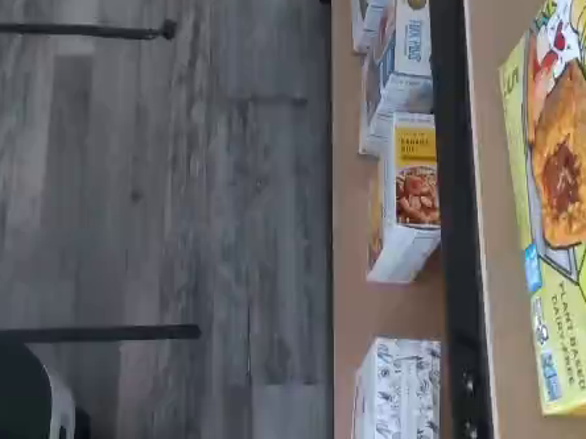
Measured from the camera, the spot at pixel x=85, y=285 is 103.6 centimeters away.
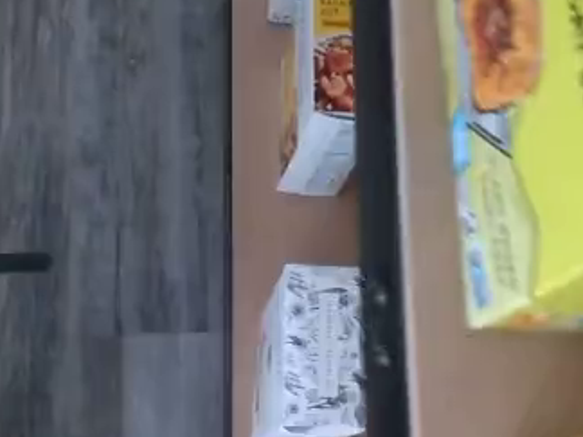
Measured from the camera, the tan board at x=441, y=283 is 32.8 centimeters away.
